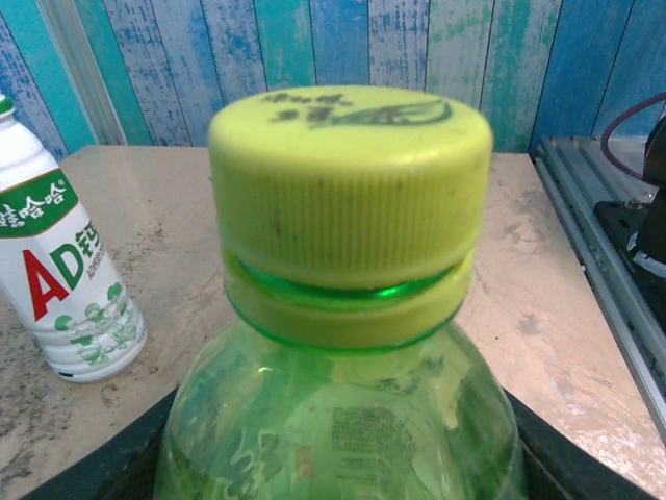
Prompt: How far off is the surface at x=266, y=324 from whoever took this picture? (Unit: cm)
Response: From where the picture was taken, the surface at x=266, y=324 is about 6.2 centimetres away.

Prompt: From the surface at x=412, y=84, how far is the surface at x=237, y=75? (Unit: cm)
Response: distance from the surface at x=412, y=84 to the surface at x=237, y=75 is roughly 27.1 centimetres

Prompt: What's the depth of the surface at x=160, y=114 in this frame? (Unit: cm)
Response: Looking through the camera, the surface at x=160, y=114 is about 70.4 centimetres away.

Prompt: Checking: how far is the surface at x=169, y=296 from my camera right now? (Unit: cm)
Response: Relative to the camera, the surface at x=169, y=296 sits at a depth of 36.4 centimetres.

